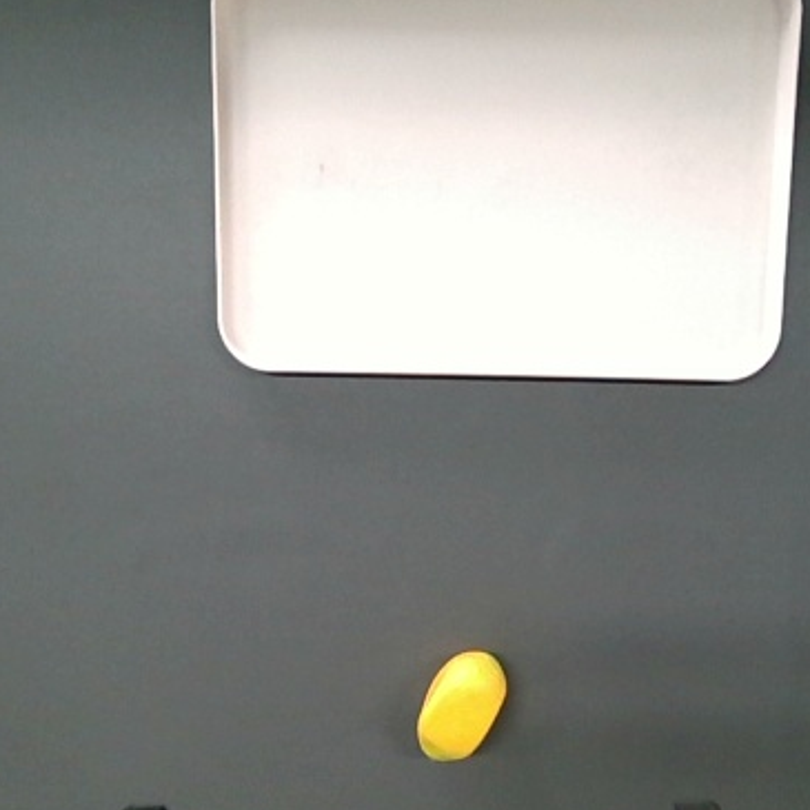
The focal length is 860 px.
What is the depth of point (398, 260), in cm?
58.0
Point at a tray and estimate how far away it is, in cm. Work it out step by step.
Position in the image: (480, 180)
Endpoints: (216, 184), (788, 184)
Span in pixels = 788 − 216 = 572 px
Actual span ≈ 38.1 cm
Depth = focal length × actual span / span in pixels = 860 × 38.1 / 572 = 57.3 cm
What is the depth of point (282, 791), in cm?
64.6
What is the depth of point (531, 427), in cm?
59.7
